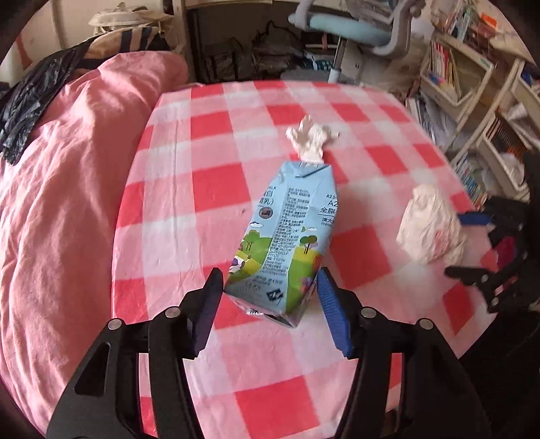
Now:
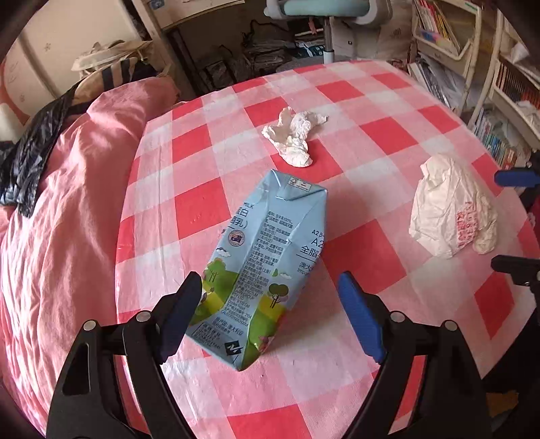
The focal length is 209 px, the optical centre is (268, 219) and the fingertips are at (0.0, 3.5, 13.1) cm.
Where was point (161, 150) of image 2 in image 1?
[178, 125]
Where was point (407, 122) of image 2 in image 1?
[403, 152]
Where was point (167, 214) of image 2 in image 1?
[182, 186]
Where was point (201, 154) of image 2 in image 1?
[221, 137]
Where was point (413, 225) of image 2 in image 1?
[400, 234]
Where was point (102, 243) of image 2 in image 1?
[103, 205]
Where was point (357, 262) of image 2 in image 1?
[354, 255]
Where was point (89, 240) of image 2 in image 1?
[89, 199]
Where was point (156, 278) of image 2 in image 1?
[166, 247]
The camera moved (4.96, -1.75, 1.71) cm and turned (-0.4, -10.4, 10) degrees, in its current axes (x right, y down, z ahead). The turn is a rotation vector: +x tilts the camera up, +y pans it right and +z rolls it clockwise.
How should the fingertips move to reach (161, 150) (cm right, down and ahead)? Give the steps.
Same point in image 1: (178, 125)
Lens distortion: noticeable, but triangulation still works here
With the camera's turn undone = (178, 125) rotated by (0.4, 10.4, -10) degrees = (206, 142)
Shift in x = 206 - 161 = 45 px
Pixels from centre = 206 - 268 = -62 px
Depth = (focal length * move right - pixels from centre * move ahead) / shift = (209 * 4.96 - (-62) * 1.71) / 45 = (1036.64 - (-106.02)) / 45 = 1142.66 / 45 = 25.4 cm
Right of the camera: about -15.0 cm
Down from the camera: about -9.7 cm
Offset = (right, down, depth) - fingertips = (-15.0, -9.7, 25.4) - (0.0, 3.5, 13.1) = (-15.0, -13.2, 12.3) cm
Between the fingers? no
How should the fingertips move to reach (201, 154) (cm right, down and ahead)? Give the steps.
Same point in image 1: (221, 137)
Lens distortion: small
With the camera's turn undone = (221, 137) rotated by (0.4, 10.4, -10) degrees = (246, 144)
Shift in x = 246 - 201 = 45 px
Pixels from centre = 246 - 268 = -22 px
Depth = (focal length * move right - pixels from centre * move ahead) / shift = (209 * 4.96 - (-22) * 1.71) / 45 = (1036.64 - (-37.62)) / 45 = 1074.26 / 45 = 23.9 cm
Right of the camera: about -8.3 cm
Down from the camera: about -8.1 cm
Offset = (right, down, depth) - fingertips = (-8.3, -8.1, 23.9) - (0.0, 3.5, 13.1) = (-8.3, -11.6, 10.8) cm
Between the fingers? no
